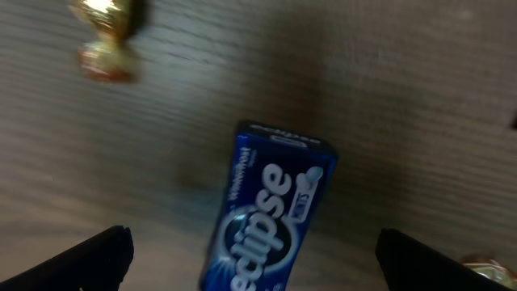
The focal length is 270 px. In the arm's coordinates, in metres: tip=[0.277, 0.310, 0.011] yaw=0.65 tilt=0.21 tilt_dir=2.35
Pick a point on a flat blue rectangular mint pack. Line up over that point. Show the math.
Flat blue rectangular mint pack: at (271, 218)
Where the gripper would land: (257, 229)
Offset right in the picture ≈ 0.004 m
Offset up in the picture ≈ 0.006 m
Picture right, in the arm's axes = (cos(yaw), sin(yaw)) = (cos(0.65), sin(0.65)) = (0.796, 0.605)
Picture up, in the arm's axes = (-sin(yaw), cos(yaw)) = (-0.605, 0.796)
Move = offset right × picture right + offset up × picture up = 0.004 × (0.796, 0.605) + 0.006 × (-0.605, 0.796) = (0.000, 0.007) m
New position = tip + move = (0.277, 0.310) + (0.000, 0.007) = (0.277, 0.317) m
Distance to move = √(0.000² + 0.007²) = 0.007 m
Lined up before moving (within 0.02 m)? 0.007 < 0.02, so yes
